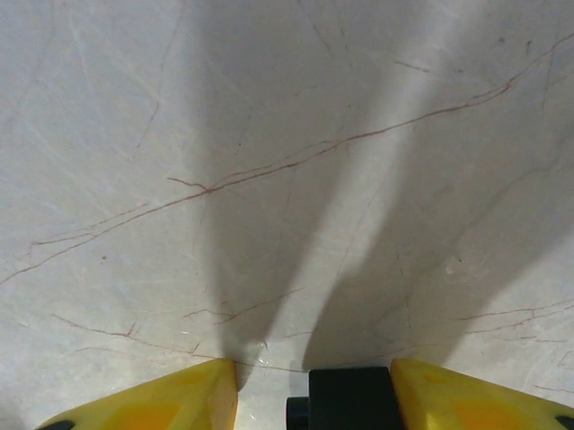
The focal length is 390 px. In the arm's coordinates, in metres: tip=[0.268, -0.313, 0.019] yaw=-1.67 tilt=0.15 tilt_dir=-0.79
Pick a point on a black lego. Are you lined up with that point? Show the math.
Black lego: at (350, 418)
Going straight down, the gripper lands at: (312, 379)
Offset right in the image ≈ 0.007 m
Offset up in the image ≈ 0.002 m
Image right, in the arm's axes = (cos(yaw), sin(yaw)) = (cos(-1.67), sin(-1.67)) = (-0.099, -0.995)
Image up, in the arm's axes = (-sin(yaw), cos(yaw)) = (0.995, -0.099)
Move = offset right * image right + offset up * image up = 0.007 * (-0.099, -0.995) + 0.002 * (0.995, -0.099) = (0.001, -0.007) m
Target = tip + move = (0.268, -0.313) + (0.001, -0.007) = (0.269, -0.320) m
Distance to move = sqrt(0.001^2 + (-0.007)^2) = 0.007 m
Lined up (within 0.02 m)? 0.007 < 0.02, so yes
